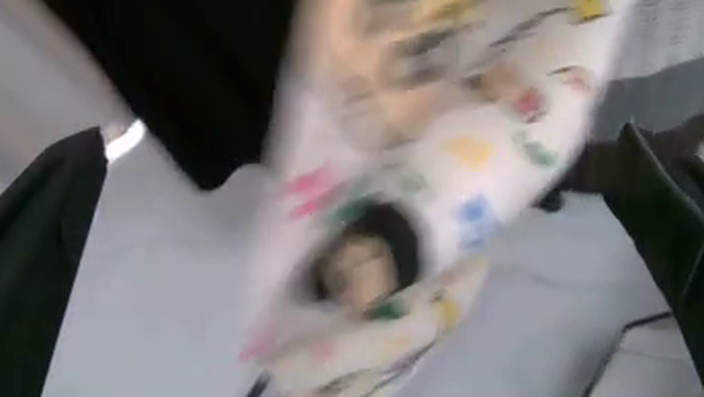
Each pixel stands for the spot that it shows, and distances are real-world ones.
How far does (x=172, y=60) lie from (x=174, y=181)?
77.0cm

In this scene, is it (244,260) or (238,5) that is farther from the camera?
(244,260)

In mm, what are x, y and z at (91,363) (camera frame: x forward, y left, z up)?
(1250, 499, -315)

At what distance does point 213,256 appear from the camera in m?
1.287

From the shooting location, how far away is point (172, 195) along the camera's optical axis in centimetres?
137.2

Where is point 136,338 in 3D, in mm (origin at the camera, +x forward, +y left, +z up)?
(1252, 412, -267)

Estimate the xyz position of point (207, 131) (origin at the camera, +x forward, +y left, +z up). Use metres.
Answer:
(0.773, 0.171, 0.078)

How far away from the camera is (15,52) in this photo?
118.3 centimetres

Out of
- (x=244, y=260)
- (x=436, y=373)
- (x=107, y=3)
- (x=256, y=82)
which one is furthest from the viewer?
(x=244, y=260)

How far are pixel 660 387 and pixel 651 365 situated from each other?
26mm

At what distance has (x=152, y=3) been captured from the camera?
577 millimetres

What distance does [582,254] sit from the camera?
44.20 inches

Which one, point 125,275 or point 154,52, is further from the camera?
point 125,275

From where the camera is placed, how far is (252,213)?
4.342 ft

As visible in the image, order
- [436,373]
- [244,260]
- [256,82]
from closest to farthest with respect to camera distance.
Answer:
[256,82]
[436,373]
[244,260]

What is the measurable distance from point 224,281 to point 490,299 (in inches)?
19.25

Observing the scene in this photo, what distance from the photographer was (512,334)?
109.3cm

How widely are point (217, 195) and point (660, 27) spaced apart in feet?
2.832

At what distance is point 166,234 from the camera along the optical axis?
52.55 inches

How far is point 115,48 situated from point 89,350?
2.705 ft

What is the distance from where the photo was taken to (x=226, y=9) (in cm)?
58.6

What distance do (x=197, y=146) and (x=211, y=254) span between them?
0.538 meters
